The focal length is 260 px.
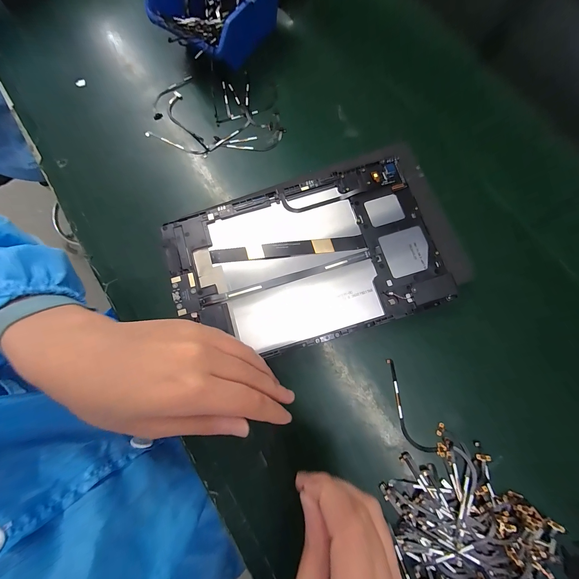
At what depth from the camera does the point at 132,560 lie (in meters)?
0.183

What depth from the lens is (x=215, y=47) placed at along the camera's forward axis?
0.276 metres

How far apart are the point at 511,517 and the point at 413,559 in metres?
0.086

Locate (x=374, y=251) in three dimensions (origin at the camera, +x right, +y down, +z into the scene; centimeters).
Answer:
(7.8, -3.5, 24.3)

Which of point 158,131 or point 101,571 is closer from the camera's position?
point 101,571

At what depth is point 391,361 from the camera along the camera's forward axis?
0.804ft

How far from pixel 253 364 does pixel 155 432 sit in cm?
6.8

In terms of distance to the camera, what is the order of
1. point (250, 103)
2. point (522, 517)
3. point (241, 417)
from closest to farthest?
point (241, 417)
point (522, 517)
point (250, 103)

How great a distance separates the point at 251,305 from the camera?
23.8 centimetres

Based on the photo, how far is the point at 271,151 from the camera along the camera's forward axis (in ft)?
0.995

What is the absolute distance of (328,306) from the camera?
236 mm

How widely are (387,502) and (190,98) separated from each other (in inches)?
18.44

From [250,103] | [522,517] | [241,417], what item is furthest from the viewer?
[250,103]

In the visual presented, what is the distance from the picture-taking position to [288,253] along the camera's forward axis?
247 millimetres

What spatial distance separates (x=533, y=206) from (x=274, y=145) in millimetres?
289

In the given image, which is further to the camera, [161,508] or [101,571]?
[161,508]

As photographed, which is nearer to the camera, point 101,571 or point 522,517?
point 101,571

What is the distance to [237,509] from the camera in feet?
0.747

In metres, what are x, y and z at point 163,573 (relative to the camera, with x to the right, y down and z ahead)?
(-0.092, 0.207, 0.193)

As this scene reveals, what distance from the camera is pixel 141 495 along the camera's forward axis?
217 millimetres

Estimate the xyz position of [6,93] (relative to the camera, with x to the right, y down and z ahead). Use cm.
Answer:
(-35.4, -24.5, 33.1)

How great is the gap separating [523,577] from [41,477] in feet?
1.200

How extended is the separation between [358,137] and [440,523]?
37.8cm
